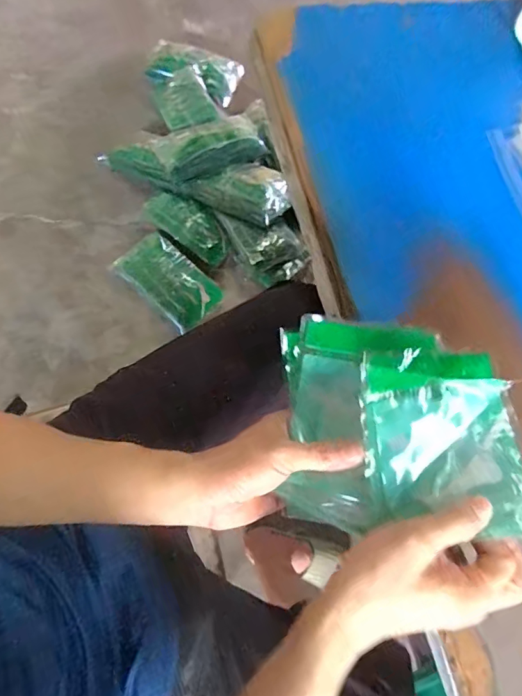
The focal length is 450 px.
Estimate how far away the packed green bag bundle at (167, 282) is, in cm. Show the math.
Opposite edges: (133, 247), (207, 316)
Physical size ≈ 26.7 cm
Size in the image = √((207 − 133)² + (316 − 247)²) = 101 px
Depth = focal length × physical size ÷ size in the image = 450 × 26.7 ÷ 101 = 119.0 cm
